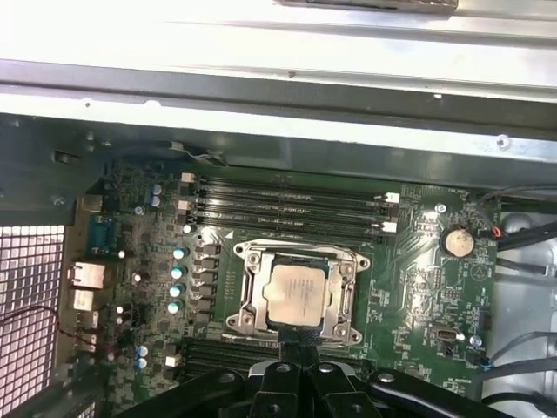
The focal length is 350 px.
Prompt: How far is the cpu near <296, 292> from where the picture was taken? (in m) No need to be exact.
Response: 0.26 m

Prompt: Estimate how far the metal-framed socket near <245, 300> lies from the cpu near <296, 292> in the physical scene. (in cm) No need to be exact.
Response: 4 cm

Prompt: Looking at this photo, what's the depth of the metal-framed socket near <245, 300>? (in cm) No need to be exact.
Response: 26 cm

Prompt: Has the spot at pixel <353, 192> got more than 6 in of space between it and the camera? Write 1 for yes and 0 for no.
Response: 1

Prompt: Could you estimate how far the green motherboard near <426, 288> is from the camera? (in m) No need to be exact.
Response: 0.26 m

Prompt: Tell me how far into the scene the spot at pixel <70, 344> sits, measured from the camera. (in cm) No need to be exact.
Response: 25 cm

